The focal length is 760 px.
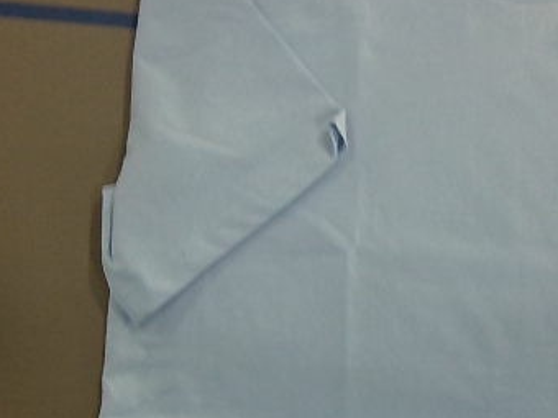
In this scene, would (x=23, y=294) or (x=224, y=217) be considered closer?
(x=23, y=294)

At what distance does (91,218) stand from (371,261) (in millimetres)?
166

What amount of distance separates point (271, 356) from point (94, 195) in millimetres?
136

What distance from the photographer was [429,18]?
50.9cm

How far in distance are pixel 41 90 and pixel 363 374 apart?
24.8 centimetres

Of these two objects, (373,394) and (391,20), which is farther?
(391,20)

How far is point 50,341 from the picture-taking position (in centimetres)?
41.0

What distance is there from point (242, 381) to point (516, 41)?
290mm

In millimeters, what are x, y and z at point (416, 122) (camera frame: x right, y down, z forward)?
(86, -54, 487)

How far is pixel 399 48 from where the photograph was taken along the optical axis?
1.635ft

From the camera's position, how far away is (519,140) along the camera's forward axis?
0.500m

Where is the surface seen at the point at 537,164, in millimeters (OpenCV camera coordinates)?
(167, -28, 498)

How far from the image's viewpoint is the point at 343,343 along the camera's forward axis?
44.0 cm

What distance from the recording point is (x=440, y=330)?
1.491ft

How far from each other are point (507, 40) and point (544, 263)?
0.151 m

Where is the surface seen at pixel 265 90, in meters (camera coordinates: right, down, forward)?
(-0.009, -0.072, 0.473)

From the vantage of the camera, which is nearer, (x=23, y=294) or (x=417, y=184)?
(x=23, y=294)

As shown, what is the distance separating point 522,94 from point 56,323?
0.328 metres

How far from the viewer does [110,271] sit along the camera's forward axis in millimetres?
425

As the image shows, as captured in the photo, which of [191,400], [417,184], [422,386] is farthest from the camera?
[417,184]

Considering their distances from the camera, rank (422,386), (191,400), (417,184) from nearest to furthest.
(191,400)
(422,386)
(417,184)

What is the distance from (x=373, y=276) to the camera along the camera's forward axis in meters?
0.456

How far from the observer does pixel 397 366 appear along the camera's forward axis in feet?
1.451
